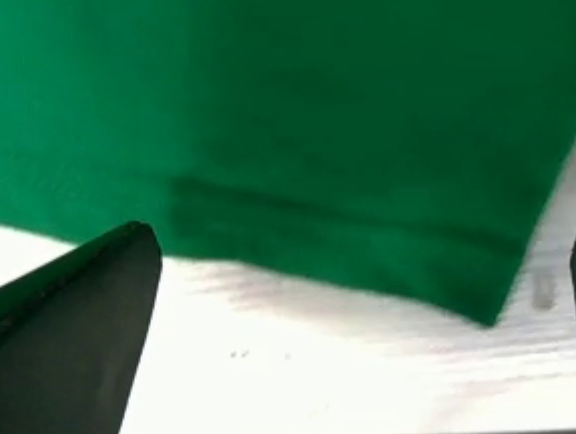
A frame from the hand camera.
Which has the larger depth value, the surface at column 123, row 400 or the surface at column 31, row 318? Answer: The surface at column 123, row 400
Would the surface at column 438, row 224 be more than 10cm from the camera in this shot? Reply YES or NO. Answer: YES
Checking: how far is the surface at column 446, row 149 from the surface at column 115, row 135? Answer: 6.2cm
